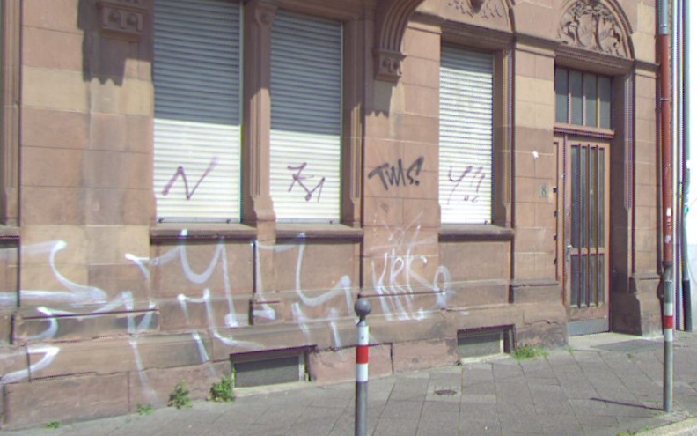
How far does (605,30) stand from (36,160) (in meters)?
7.23

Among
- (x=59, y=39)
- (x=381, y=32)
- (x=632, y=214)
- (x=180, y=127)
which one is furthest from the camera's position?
(x=632, y=214)

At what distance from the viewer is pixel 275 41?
8.12 m

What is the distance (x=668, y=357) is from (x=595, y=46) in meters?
3.75

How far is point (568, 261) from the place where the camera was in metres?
12.4

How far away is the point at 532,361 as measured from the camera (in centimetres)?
897

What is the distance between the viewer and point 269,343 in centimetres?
757

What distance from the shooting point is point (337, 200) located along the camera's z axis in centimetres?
851

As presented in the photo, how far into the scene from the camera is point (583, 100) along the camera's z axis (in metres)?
10.9

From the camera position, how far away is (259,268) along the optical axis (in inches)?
302

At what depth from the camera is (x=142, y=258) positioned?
7.01 metres

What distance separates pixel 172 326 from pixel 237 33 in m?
2.55

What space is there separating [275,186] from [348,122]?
99 cm

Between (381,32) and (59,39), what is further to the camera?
(381,32)

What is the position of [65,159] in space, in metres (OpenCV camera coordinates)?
(-2.10, -0.42, 6.65)

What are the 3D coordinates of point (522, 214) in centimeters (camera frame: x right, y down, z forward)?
(197, -4, 976)

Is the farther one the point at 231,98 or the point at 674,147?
the point at 674,147

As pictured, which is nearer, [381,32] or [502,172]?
[381,32]

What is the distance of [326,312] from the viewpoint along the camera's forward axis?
8.10 m

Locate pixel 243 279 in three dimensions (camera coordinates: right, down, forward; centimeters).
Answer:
(-90, 51, 763)

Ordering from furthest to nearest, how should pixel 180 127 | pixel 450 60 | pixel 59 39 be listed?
pixel 450 60
pixel 180 127
pixel 59 39

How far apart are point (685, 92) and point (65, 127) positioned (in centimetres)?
848

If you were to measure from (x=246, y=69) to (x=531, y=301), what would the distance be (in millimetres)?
4154
